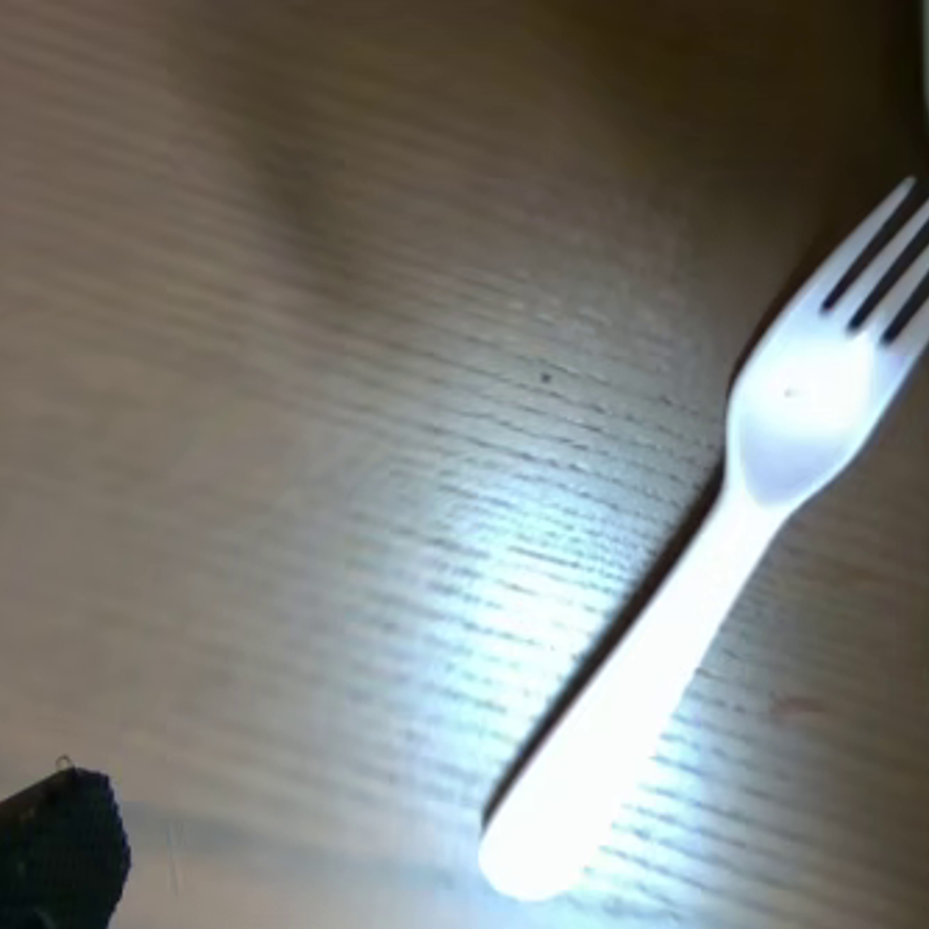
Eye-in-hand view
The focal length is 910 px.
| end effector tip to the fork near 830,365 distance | 10.1 cm |
